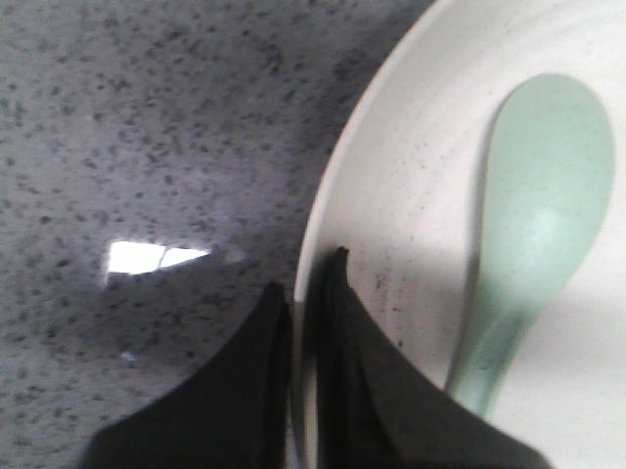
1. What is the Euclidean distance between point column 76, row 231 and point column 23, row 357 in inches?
1.6 inches
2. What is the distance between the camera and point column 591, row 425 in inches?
6.2 inches
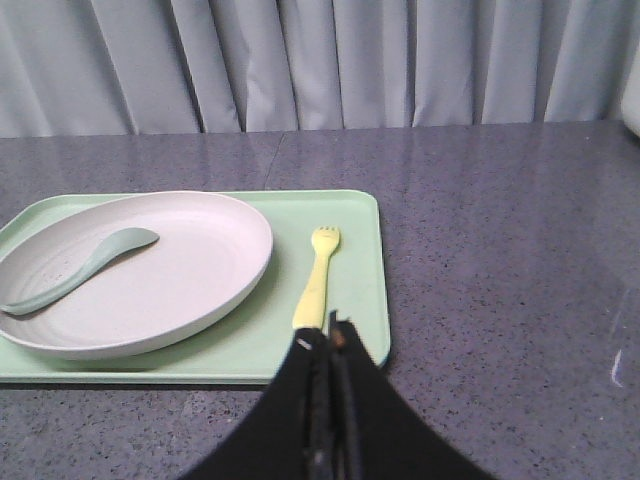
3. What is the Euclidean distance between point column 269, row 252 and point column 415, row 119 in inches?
16.4 inches
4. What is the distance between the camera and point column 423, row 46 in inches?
26.2 inches
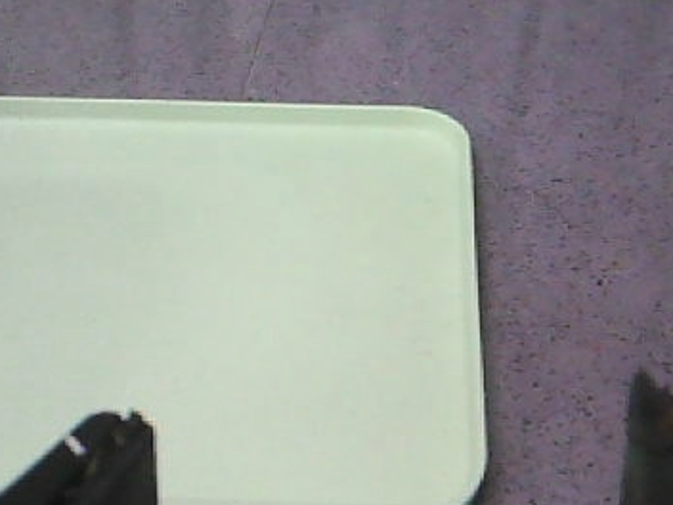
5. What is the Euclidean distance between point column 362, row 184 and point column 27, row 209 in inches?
6.3 inches
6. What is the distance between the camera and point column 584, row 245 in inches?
16.9 inches
